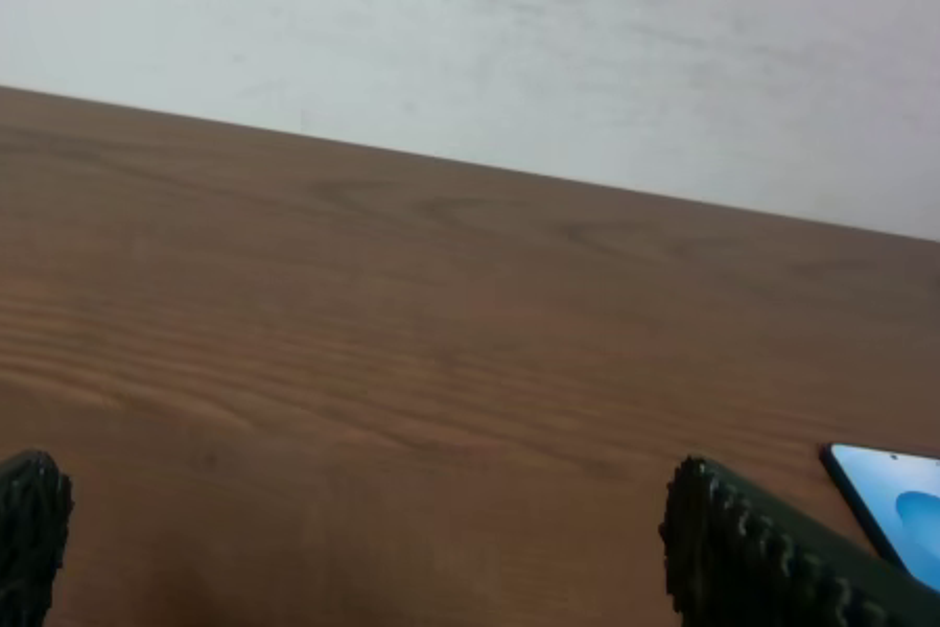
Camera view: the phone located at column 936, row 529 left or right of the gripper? right
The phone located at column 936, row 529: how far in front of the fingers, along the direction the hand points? About 157 mm, forward only.
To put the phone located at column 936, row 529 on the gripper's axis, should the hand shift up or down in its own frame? Move the gripper down.
